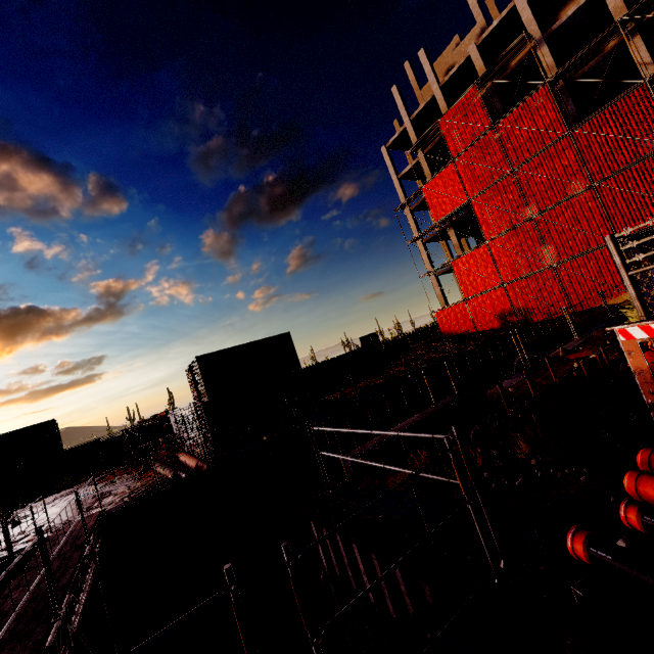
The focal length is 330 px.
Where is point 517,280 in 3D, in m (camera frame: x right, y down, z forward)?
(15.77, -3.85, 27.06)

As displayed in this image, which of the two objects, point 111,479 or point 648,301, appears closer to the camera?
point 648,301

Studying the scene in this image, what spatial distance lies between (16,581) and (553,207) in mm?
32208

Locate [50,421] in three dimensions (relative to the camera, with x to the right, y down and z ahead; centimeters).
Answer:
(-2111, 722, 2497)

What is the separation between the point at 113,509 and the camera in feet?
38.1

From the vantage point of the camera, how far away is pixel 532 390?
711 centimetres

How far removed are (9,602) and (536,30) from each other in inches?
1532

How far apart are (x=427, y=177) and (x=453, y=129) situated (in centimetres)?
465

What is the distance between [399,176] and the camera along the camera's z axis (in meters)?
37.2

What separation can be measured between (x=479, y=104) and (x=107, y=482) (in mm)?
37731

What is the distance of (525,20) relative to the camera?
24.4 m

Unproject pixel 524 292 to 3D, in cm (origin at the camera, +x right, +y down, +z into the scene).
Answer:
(1622, -281, 2683)

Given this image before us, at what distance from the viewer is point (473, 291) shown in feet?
100

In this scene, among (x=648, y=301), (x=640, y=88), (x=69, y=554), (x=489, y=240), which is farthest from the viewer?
(x=489, y=240)

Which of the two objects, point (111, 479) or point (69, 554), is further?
point (111, 479)

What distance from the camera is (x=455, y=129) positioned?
28500 mm

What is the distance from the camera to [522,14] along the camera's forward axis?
24.4 m

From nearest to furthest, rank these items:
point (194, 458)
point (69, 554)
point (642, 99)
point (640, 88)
point (69, 554) → point (194, 458) → point (640, 88) → point (642, 99)

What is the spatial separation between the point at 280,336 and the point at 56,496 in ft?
57.7

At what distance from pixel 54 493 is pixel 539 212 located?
39859mm

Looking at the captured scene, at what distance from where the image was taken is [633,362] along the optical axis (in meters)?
3.07

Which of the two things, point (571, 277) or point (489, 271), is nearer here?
point (571, 277)

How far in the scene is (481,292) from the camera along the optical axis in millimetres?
29938
